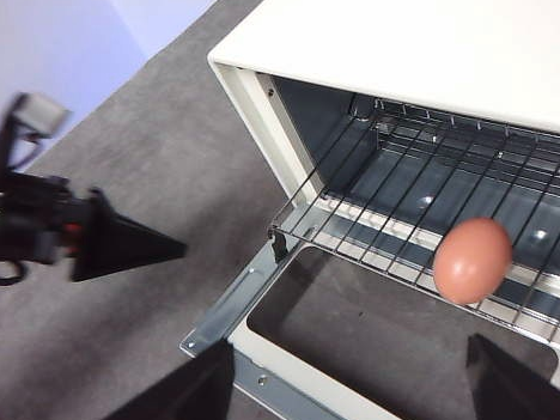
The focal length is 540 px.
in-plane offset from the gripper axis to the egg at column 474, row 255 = right: 7.9 centimetres and down: 7.0 centimetres
